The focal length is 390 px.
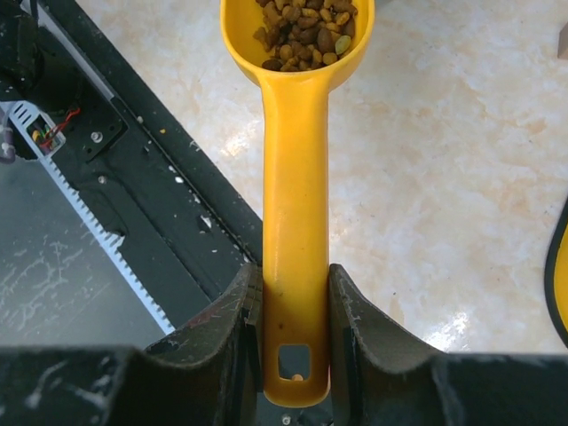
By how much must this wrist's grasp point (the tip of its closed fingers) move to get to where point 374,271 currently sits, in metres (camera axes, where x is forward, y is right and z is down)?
(0.249, 0.090, 0.040)

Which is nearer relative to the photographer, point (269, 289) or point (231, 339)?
point (231, 339)

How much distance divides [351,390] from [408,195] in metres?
0.347

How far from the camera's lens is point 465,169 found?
386mm

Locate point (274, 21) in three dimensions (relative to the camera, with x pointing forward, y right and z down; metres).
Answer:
(0.161, -0.004, -0.080)

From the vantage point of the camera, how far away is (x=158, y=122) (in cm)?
48.9

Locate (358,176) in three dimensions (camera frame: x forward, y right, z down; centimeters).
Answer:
(41.3, 8.2, -4.0)

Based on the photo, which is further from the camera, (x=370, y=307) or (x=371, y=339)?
(x=370, y=307)

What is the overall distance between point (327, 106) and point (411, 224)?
0.953ft

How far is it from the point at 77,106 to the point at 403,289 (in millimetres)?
451

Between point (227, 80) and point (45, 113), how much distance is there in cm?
24.0

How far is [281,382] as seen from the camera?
116 mm

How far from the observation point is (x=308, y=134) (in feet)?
0.420

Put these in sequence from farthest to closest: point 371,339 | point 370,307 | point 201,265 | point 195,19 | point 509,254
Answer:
point 195,19
point 201,265
point 509,254
point 370,307
point 371,339

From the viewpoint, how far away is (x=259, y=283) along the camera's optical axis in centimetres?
12.0

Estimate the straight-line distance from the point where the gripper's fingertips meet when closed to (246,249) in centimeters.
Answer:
29.6

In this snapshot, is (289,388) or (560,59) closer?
(289,388)

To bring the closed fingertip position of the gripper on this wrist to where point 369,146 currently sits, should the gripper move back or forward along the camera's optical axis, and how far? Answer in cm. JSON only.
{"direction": "forward", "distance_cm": 26.5}

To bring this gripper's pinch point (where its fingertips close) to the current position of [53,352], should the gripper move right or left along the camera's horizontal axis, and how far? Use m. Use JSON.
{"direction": "left", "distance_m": 0.026}

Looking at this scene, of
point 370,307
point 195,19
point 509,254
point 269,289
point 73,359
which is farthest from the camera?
point 195,19

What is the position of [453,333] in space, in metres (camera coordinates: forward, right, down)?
(0.372, 0.171, 0.121)

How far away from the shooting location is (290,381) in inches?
4.56

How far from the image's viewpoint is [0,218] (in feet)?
1.690

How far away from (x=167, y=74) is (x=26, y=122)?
0.679ft

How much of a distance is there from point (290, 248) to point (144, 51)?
18.43 inches

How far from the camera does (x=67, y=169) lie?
1.635ft

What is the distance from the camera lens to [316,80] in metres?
0.131
